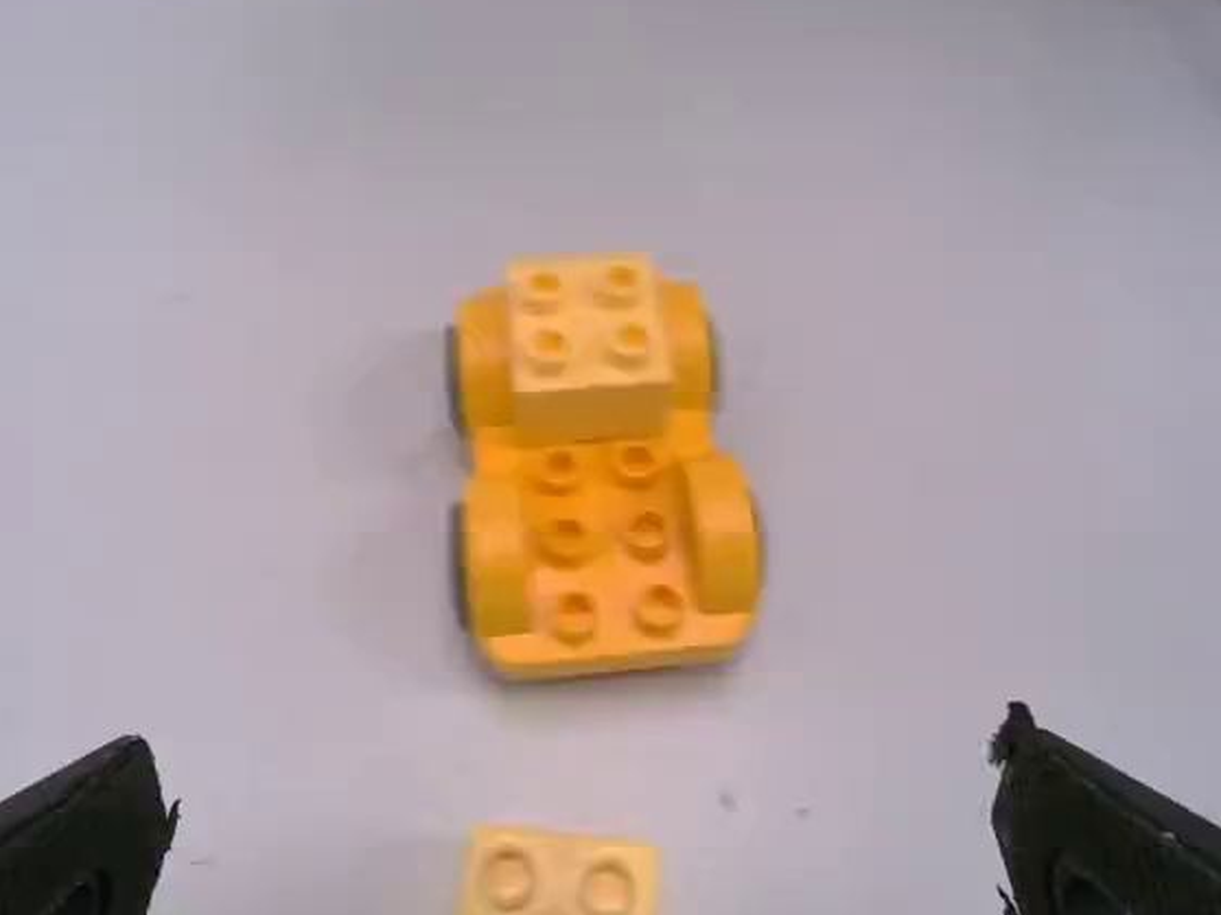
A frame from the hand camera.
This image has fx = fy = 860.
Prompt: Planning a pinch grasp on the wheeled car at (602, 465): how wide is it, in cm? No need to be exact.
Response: 5 cm, roughly.

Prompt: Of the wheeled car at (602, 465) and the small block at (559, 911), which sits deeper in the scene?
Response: The wheeled car sits farther back.

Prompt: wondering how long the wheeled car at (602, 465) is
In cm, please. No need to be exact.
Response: around 9 cm

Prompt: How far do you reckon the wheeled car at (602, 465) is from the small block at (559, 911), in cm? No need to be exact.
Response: My estimate is 8 cm.

